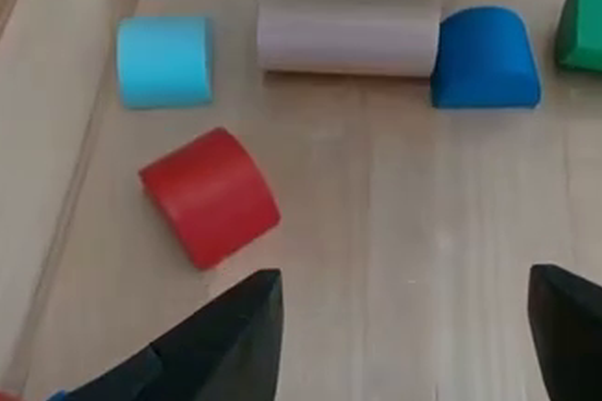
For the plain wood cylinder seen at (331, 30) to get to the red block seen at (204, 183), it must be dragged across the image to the left.
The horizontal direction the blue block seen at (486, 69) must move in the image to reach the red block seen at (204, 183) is left.
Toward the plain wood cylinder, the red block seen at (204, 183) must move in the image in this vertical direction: up.
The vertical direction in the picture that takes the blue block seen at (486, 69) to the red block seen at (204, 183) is down.
